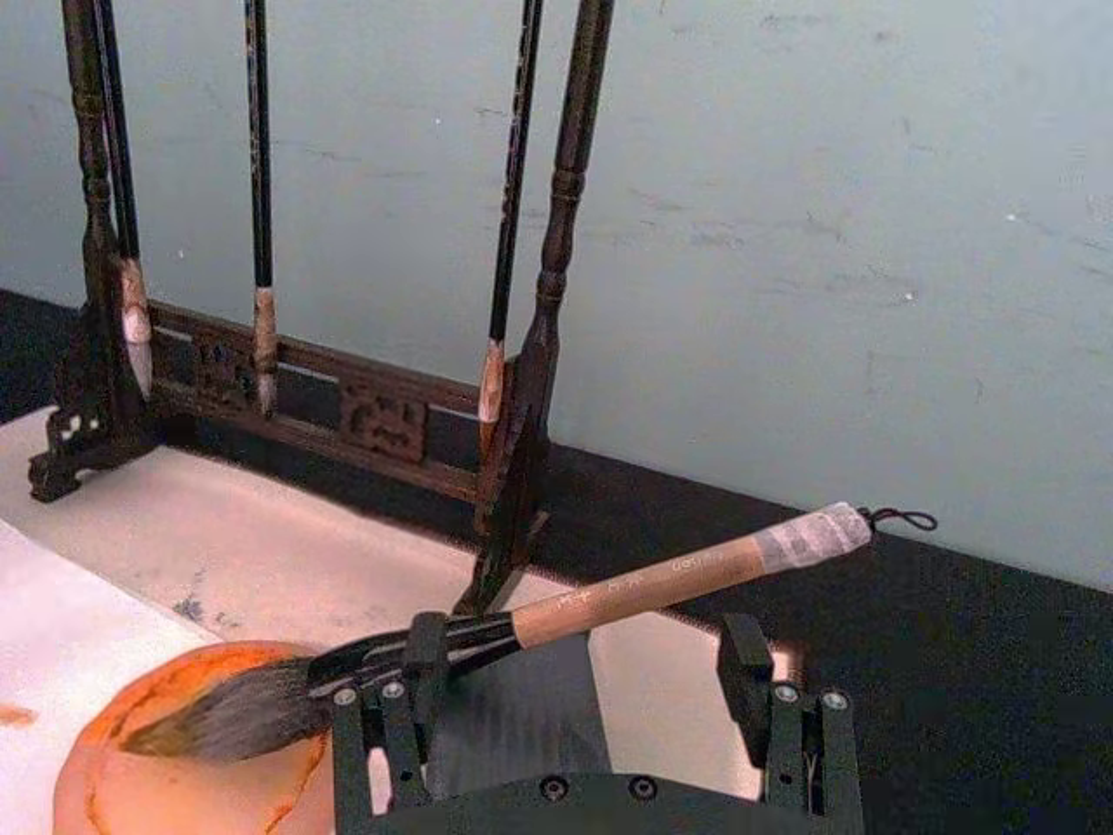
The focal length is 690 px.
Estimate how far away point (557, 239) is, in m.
0.275
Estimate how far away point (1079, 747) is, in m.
0.307
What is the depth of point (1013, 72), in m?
0.345
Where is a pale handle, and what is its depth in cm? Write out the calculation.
Position in the image: (832, 531)
Opposite edges: (517, 634), (864, 520)
Size in pixels = sqrt((864 - 517)**2 + (634 - 520)**2) = 365 px
True size ~ 11.3 cm
Depth = focal length * true size / size in pixels = 690 * 11.3 / 365 = 21.4 cm
